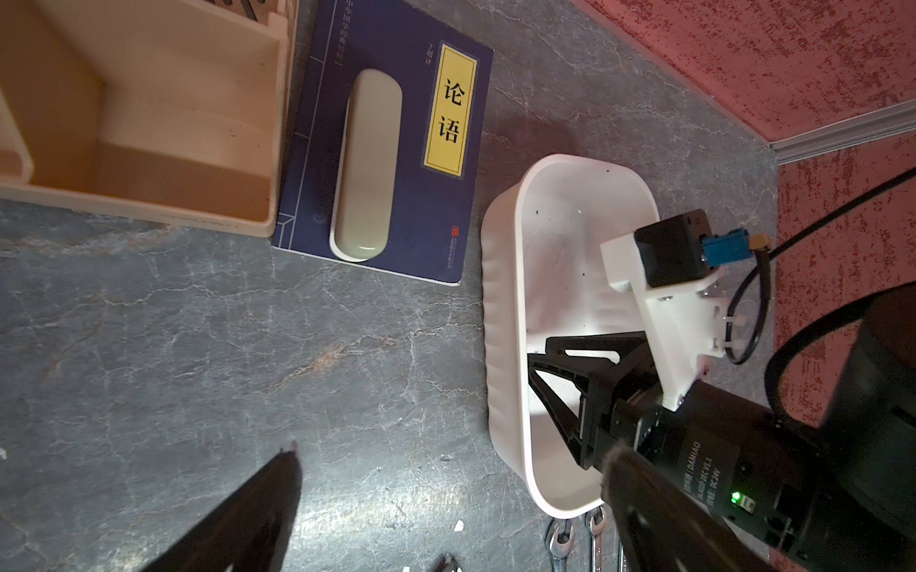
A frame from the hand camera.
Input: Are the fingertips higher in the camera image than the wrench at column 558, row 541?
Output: Yes.
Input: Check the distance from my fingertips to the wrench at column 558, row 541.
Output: It measures 299 millimeters.
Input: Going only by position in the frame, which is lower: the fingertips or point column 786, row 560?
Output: Point column 786, row 560 is lower in the frame.
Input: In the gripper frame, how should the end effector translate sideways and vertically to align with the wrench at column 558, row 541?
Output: You'd move 101 millimeters to the right and 259 millimeters down.
